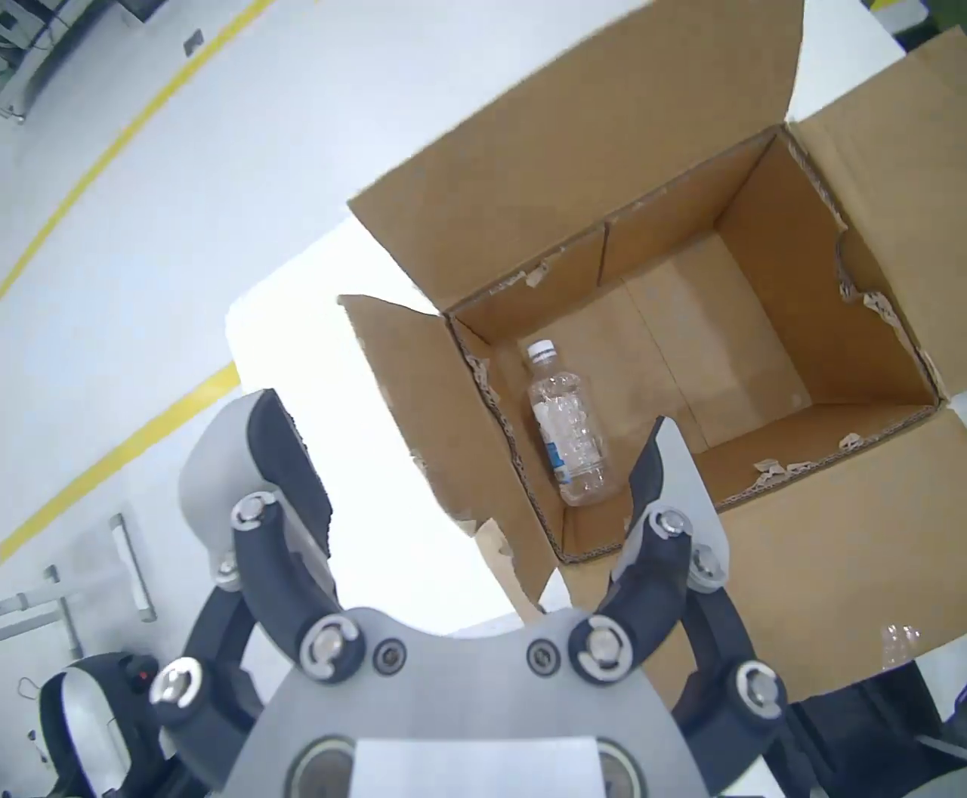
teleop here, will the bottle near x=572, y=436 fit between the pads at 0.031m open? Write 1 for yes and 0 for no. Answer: 0
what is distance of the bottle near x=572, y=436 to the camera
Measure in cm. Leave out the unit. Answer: 38.5
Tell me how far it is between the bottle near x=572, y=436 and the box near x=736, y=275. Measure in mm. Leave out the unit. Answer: 261
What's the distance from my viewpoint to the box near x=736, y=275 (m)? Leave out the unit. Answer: 0.391
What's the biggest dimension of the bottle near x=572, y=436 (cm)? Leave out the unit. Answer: 18.3
